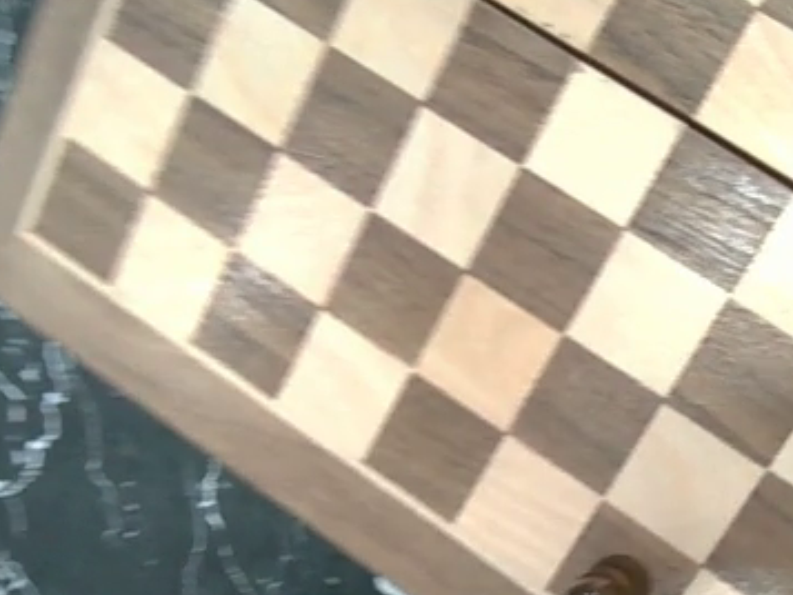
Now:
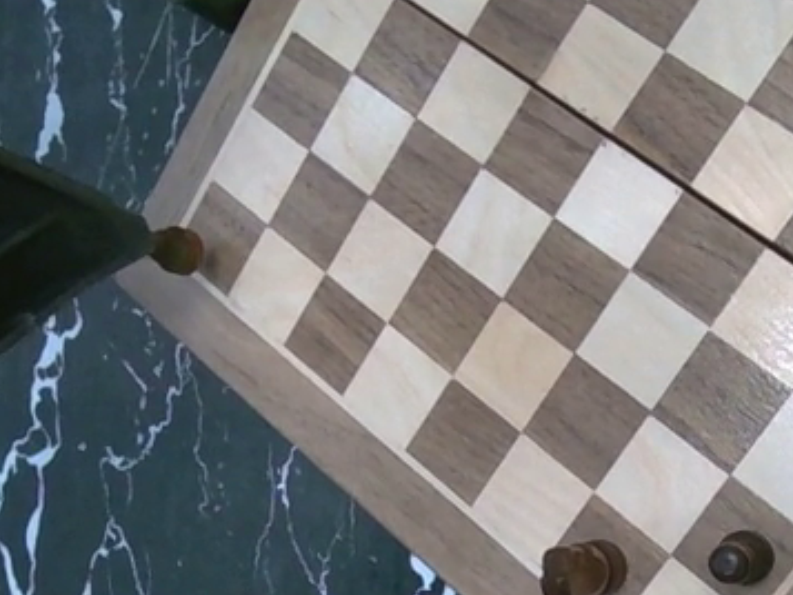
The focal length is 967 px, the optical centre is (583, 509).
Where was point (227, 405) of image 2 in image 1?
[123, 411]
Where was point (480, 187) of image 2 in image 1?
[422, 131]
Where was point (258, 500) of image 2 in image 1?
[180, 522]
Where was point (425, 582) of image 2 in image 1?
out of view
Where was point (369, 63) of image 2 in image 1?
out of view
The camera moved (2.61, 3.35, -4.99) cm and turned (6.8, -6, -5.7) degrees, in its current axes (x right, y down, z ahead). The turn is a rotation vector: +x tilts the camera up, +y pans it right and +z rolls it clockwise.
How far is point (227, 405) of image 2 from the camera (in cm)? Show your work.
Match in image 1: (123, 411)
Lens distortion: small
Corrected for the turn = (123, 411) rotated by (-6.8, 6, 5.7) degrees = (250, 490)
Shift in y = 490 − 405 = 85 px
Pixels from centre = 490 − 509 = -19 px
Depth = (focal length × move down − pixels from centre × move ahead) / shift = (967 × 3.35 − (-19) × (-4.99)) / 85 = (3239.45 − 94.81) / 85 = 3144.64 / 85 = 37.0 cm
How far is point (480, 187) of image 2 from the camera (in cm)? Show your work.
Match in image 1: (422, 131)
Lens distortion: small
Corrected for the turn = (422, 131) rotated by (-6.8, 6, 5.7) degrees = (560, 253)
Shift in x = 560 − 480 = 80 px
Pixels from centre = 560 − 583 = -23 px
Depth = (focal length × move right − pixels from centre × move ahead) / shift = (967 × 2.61 − (-23) × (-4.99)) / 80 = (2523.87 − 114.77) / 80 = 2409.1 / 80 = 30.1 cm
